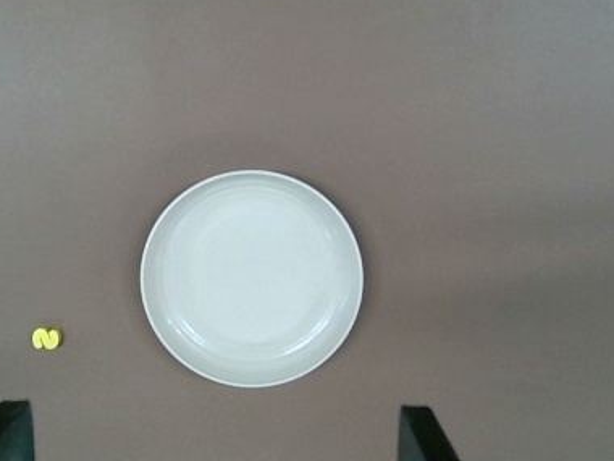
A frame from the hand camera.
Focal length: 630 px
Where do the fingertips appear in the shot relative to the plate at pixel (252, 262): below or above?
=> below
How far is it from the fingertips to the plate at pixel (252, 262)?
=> 41 centimetres
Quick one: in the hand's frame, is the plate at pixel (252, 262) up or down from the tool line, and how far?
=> down: 5 centimetres
